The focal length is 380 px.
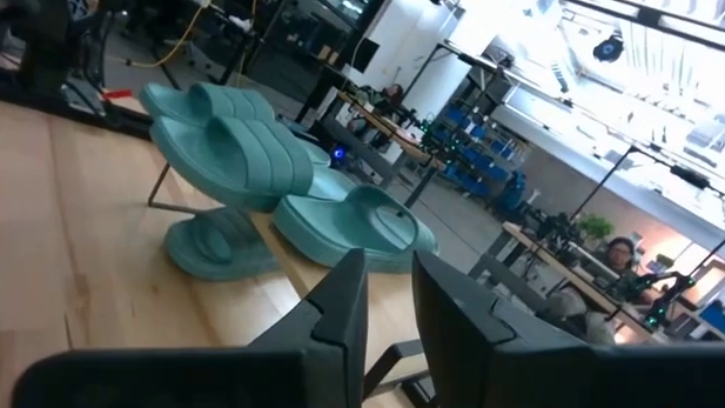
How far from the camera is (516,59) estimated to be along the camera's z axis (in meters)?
4.73

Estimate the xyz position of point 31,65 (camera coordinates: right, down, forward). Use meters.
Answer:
(-0.481, -0.201, 0.548)

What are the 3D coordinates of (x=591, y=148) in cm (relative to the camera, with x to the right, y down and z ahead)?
(270.8, -65.3, 448.3)

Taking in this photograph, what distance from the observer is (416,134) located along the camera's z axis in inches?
156.87

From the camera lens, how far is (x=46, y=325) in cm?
31.7

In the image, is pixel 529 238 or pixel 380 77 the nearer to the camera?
pixel 529 238

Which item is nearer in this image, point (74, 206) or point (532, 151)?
point (74, 206)

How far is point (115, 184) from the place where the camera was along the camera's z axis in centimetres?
52.8

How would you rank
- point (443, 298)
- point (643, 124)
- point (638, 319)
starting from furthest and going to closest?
point (643, 124)
point (638, 319)
point (443, 298)

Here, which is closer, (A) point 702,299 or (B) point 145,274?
(B) point 145,274

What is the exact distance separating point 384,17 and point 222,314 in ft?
16.35

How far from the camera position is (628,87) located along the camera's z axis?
424.5 centimetres

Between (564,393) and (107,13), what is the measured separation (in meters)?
0.70

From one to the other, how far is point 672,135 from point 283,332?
17.449 feet

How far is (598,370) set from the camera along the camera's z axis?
0.04 metres

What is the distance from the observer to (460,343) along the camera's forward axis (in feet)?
0.23

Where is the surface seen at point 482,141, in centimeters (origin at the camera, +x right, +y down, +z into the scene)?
(157.8, -82.1, 502.5)

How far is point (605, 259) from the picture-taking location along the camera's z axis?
3.01 m

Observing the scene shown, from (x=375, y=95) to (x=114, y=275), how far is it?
3857 millimetres

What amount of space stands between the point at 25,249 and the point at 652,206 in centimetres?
493.7

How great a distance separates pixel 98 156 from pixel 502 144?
497.7 cm

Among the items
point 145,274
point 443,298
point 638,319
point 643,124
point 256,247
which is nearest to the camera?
point 443,298

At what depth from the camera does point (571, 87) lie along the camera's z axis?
4.59 metres
